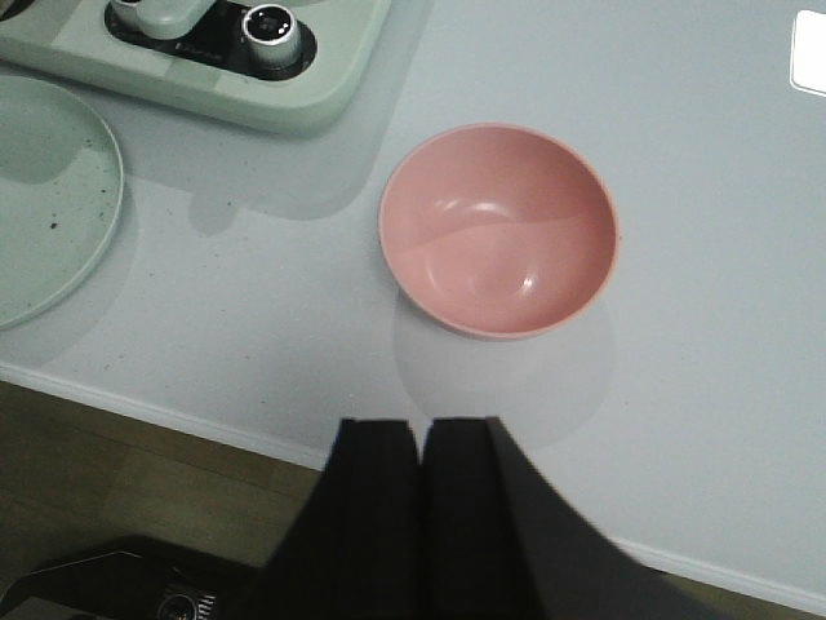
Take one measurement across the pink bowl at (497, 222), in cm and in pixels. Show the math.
True span ≈ 13.3 cm
Opposite edges: (440, 134), (554, 325)
Span in the image = √((554 - 440)² + (325 - 134)²) = 222 px
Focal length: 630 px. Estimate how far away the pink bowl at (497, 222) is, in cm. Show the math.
Depth = focal length · true span / span in the image = 630 · 13.3 / 222 = 37.7 cm
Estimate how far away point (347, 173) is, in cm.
43.3
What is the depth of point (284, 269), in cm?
40.4
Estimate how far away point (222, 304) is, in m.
0.393
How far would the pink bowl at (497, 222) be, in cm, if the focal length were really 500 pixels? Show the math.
Depth = focal length · true span / span in the image = 500 · 13.3 / 222 = 30.0 cm
